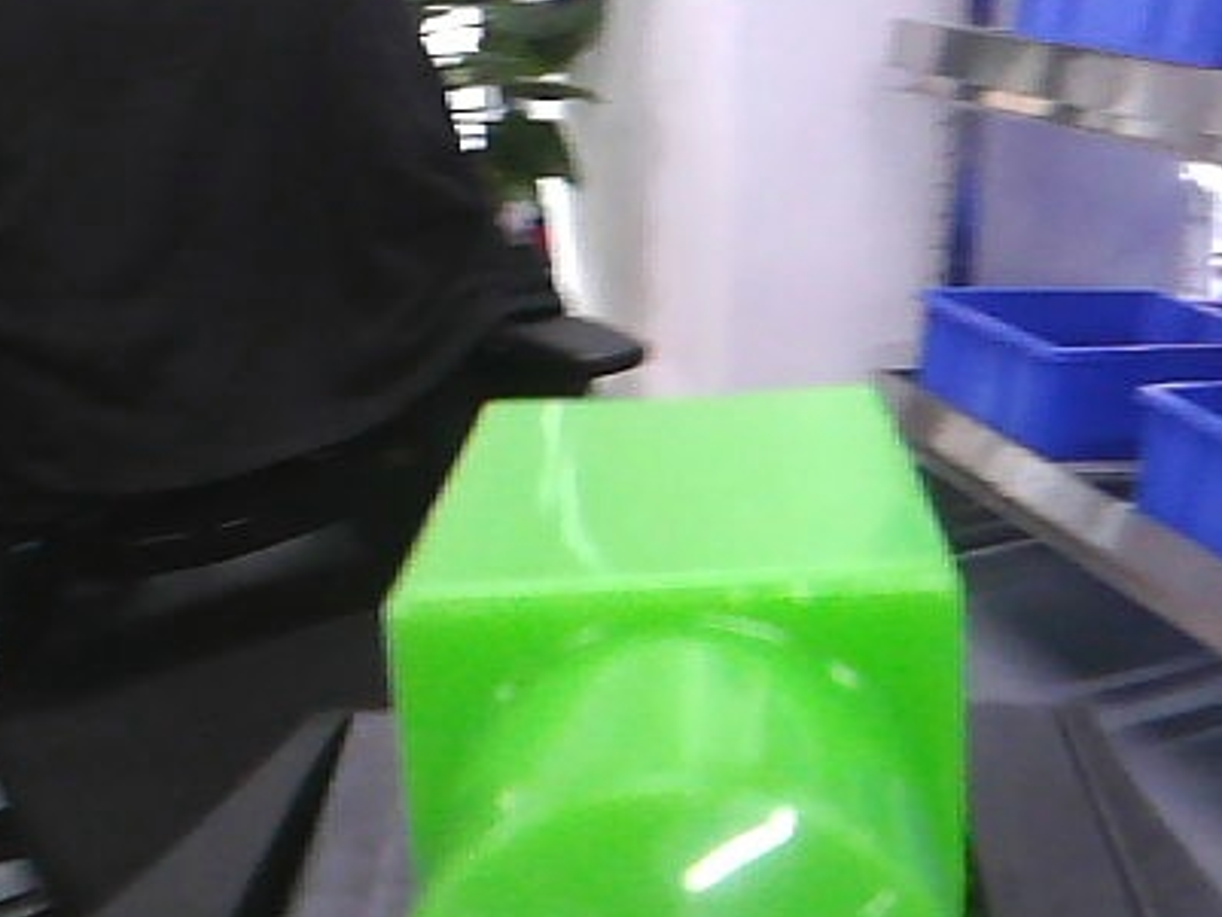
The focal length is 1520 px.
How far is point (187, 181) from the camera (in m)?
1.37
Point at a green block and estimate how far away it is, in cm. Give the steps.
Pixel: (665, 583)
Edge pixels: (404, 783), (968, 779)
Size in the image = √((968 − 404)² + (783 − 779)²) = 564 px
True size ≈ 3.2 cm
Distance from the camera = focal length × true size / size in the image = 1520 × 3.2 / 564 = 8.6 cm
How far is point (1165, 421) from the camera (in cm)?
183.8
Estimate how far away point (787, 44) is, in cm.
226.3
